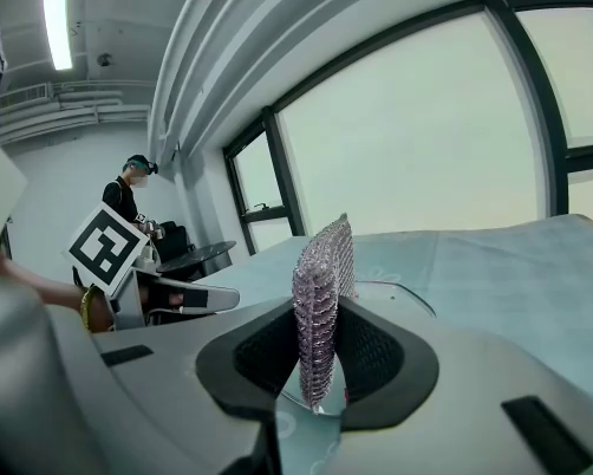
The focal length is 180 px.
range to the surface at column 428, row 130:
657 millimetres
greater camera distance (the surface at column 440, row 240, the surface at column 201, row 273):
The surface at column 201, row 273
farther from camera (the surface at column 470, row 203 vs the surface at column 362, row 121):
The surface at column 362, row 121
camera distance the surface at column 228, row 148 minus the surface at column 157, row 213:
-432 millimetres
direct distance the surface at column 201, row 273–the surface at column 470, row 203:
2134 millimetres
